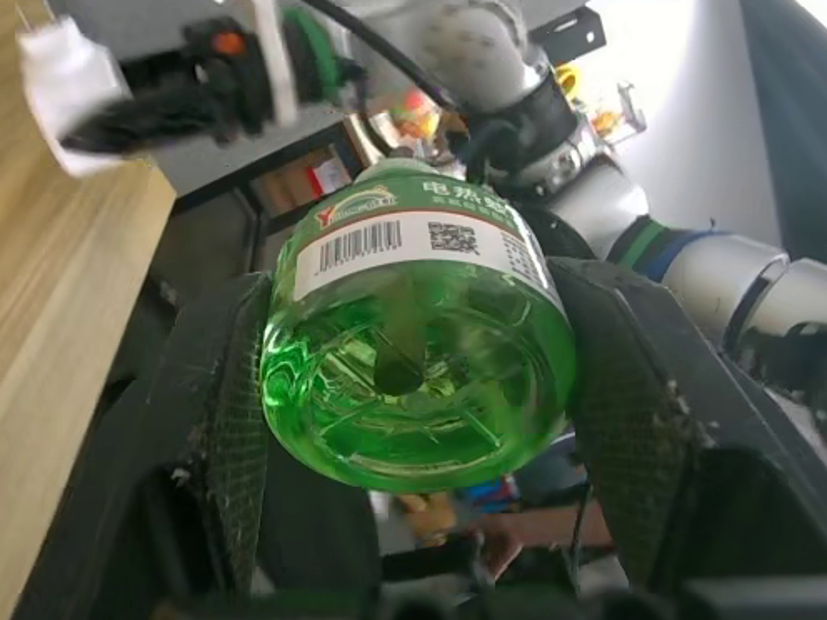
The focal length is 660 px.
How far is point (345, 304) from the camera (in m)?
0.084
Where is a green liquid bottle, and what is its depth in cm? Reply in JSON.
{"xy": [412, 337], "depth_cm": 8.7}
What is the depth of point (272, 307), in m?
0.093
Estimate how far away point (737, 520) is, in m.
0.064
